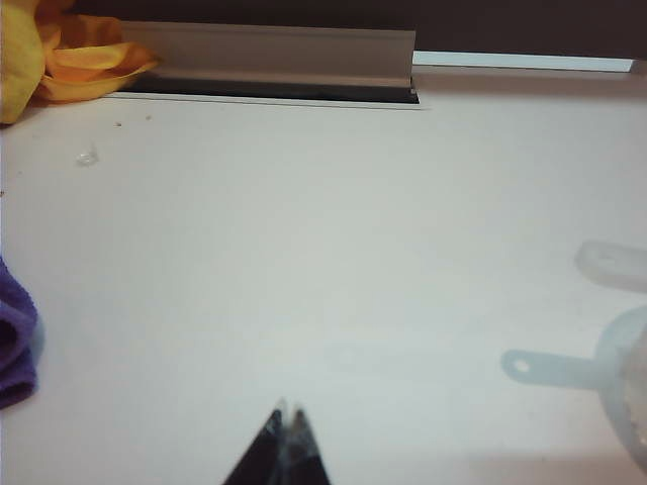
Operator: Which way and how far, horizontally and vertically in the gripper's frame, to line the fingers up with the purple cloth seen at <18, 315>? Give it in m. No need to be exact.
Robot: The in-plane displacement from the gripper axis to the purple cloth seen at <18, 315> amounts to 0.15 metres left and 0.06 metres down.
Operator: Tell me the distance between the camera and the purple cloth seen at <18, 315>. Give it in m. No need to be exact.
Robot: The photo places the purple cloth seen at <18, 315> at a depth of 0.23 metres.
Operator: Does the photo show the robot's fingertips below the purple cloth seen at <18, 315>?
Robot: Yes.
